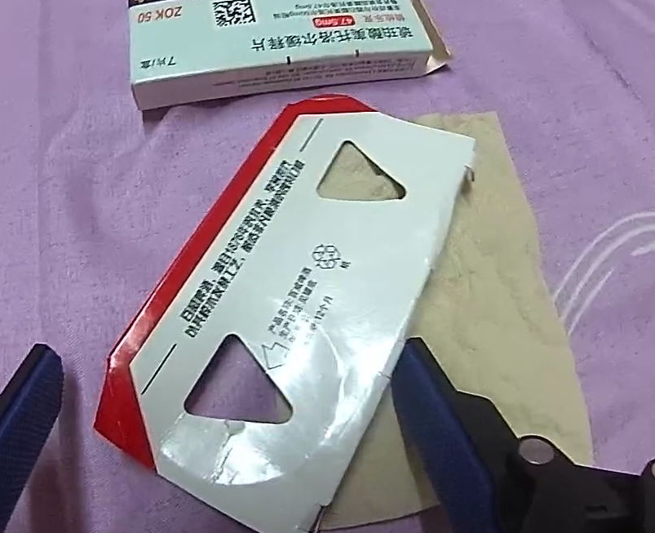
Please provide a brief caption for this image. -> Packaging and a beige sheet on purple fabric
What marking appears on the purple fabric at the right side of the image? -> Curved white lines appear on the fabric there.
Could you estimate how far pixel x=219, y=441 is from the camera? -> About 110 mm
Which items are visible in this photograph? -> A medicine box, a white and red cardboard piece, a beige sheet, a purple cloth and parts of a gripper are visible.
